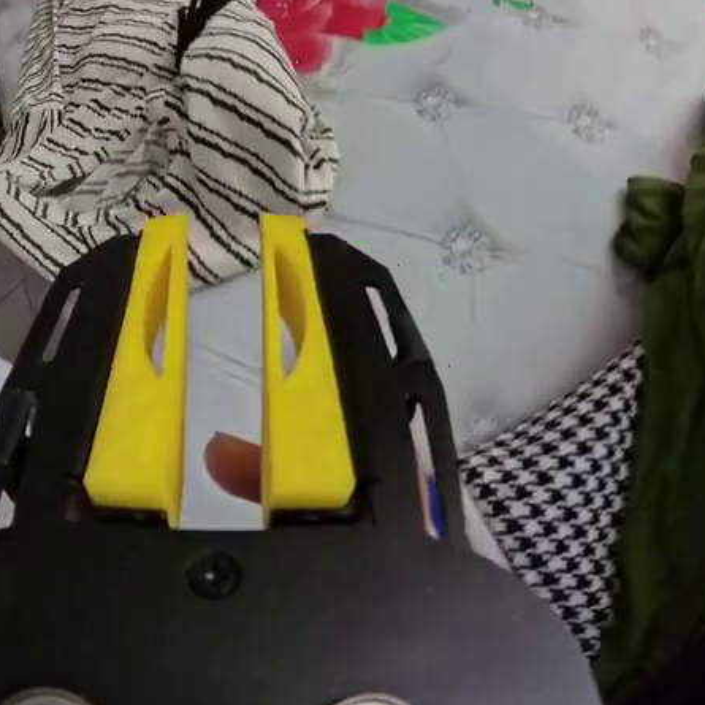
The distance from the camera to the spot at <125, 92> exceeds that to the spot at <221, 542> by 392mm.
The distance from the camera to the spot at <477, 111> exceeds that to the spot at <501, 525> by 93mm.
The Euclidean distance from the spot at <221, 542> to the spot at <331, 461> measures 22mm.
